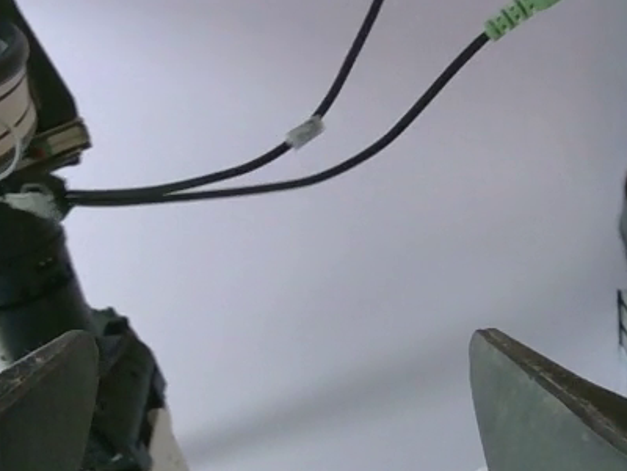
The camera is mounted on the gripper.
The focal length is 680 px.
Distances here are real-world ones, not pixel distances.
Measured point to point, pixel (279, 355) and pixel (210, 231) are 0.17 m apart.
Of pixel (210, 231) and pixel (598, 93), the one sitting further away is pixel (210, 231).
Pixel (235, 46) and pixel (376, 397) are 0.44 m apart.
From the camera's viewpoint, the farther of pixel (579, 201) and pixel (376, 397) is pixel (376, 397).
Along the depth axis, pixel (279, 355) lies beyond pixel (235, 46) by 0.11 m.
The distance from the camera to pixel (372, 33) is 0.69 m.
